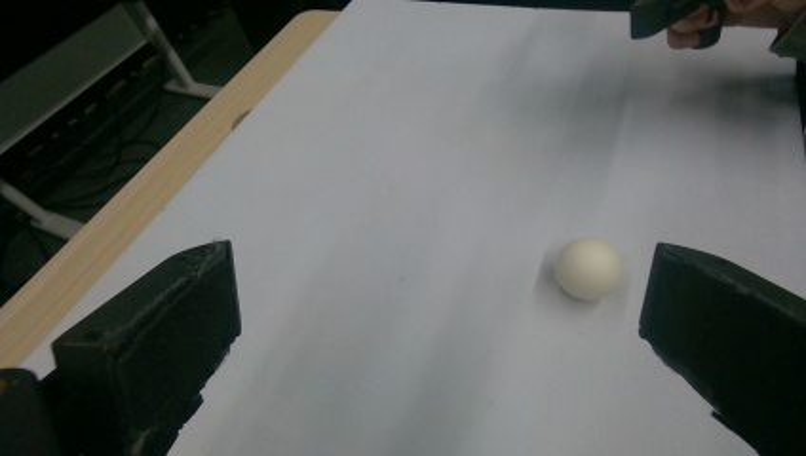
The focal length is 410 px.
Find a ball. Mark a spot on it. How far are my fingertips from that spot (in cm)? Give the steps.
Where the fingertips would meet: at (438, 255), depth ≈ 11.4 cm
Ball: at (590, 268), depth ≈ 25.5 cm
Ahead = object depth − fingertip depth = 25.5 − 11.4 = 14.1 cm
Right of the fingertips ≈ 10.6 cm
Down from the fingertips ≈ 1.8 cm
Straight-line distance = √(ahead² + right² + down²) = √(14.1² + 10.6² + 1.8²) = 17.7 cm
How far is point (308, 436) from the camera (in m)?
0.255
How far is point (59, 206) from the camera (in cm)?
151.8
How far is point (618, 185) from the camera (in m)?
0.331
